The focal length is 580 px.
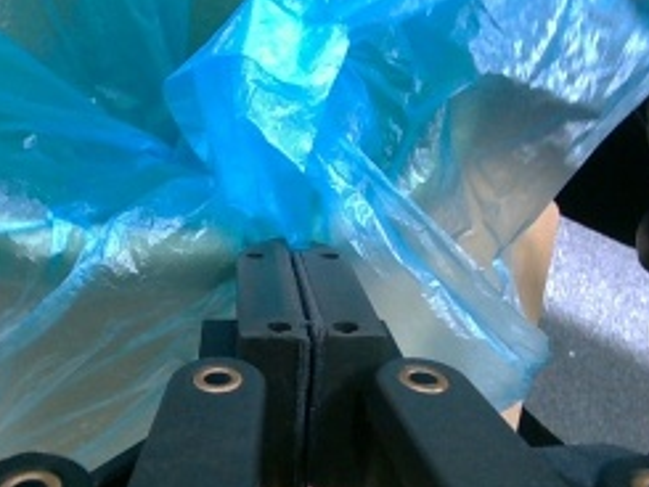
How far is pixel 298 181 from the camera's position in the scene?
0.120m

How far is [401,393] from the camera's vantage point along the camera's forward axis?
0.236 feet

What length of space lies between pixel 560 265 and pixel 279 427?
1605mm

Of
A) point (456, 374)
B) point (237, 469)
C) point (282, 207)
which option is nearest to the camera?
point (237, 469)

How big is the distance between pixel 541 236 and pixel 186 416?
48.0 cm

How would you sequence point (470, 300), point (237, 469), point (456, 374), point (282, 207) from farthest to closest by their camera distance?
point (470, 300) → point (282, 207) → point (456, 374) → point (237, 469)

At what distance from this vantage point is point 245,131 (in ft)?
0.381

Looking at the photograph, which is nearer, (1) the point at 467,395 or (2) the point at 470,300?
(1) the point at 467,395

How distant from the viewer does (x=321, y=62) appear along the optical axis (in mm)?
126

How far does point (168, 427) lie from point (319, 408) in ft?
0.086

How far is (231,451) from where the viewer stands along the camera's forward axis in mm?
59

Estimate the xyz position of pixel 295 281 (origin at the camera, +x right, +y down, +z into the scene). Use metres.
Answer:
(-0.005, 0.007, 0.099)

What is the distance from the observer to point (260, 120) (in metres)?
0.115

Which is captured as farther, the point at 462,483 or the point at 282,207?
the point at 282,207

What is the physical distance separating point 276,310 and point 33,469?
0.135 ft

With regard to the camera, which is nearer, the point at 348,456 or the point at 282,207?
the point at 348,456

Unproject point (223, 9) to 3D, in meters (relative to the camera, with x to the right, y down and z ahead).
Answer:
(-0.042, -0.097, 0.238)

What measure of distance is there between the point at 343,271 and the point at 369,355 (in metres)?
0.024

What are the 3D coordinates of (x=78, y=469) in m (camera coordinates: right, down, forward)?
(-0.026, 0.024, 0.056)

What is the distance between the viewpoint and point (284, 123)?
11.7 cm

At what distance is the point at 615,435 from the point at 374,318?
4.357ft

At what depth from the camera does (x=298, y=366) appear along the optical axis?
81 mm

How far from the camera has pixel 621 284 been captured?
1.591m
